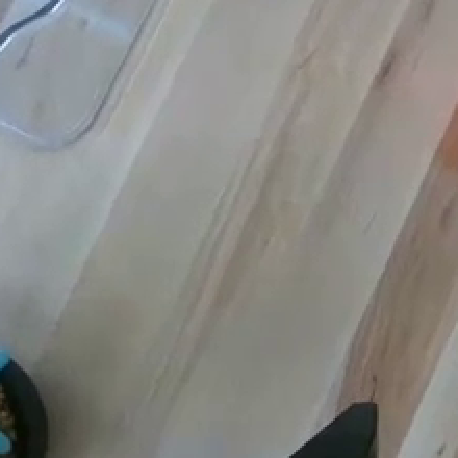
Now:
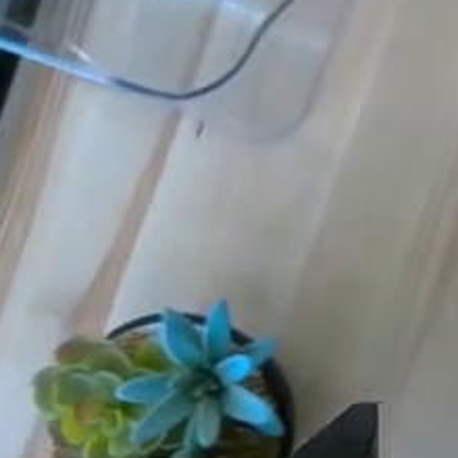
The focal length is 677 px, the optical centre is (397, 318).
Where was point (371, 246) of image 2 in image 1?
[148, 267]
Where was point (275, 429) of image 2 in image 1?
[1, 446]
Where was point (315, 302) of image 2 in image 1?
[85, 320]
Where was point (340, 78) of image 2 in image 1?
[129, 97]
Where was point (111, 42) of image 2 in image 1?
out of view
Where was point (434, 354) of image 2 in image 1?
[205, 379]
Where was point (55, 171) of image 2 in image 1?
out of view
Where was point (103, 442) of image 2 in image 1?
out of view
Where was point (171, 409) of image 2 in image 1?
out of view
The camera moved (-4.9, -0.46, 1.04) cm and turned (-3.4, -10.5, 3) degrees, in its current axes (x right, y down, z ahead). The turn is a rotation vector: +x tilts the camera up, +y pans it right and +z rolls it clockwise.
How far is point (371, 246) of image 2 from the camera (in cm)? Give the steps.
Match in image 1: (148, 267)
Lens distortion: small
Without the rotation = (148, 267) rotated by (3.4, 10.5, -3) degrees = (277, 239)
Shift in x = 277 - 371 = -94 px
Pixels from centre = 277 - 397 = -120 px
Depth = (focal length * move right - pixels from centre * move ahead) / shift = (677 * (-4.9) - (-120) * 1.04) / (-94) = (-3317.3 - (-124.8)) / (-94) = -3192.5 / (-94) = 34.0 cm
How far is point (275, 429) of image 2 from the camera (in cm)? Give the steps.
Match in image 1: (1, 446)
Lens distortion: too large to triangulate
Depth: about 25.7 cm
